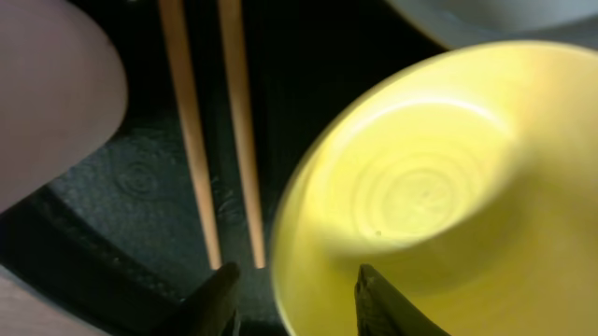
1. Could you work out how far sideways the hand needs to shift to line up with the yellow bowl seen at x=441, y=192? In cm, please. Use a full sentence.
The TCP must translate sideways to align with the yellow bowl seen at x=441, y=192, by 6.3 centimeters right.
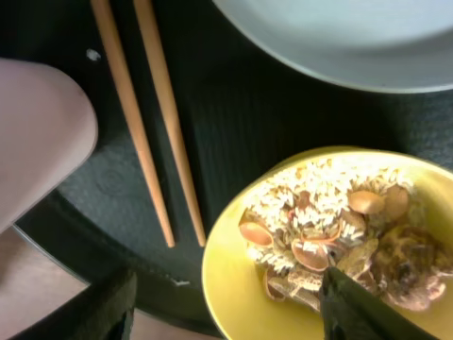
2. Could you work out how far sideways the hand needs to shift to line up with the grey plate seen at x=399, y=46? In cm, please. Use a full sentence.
The TCP must translate sideways to align with the grey plate seen at x=399, y=46, by 7.3 centimeters right.
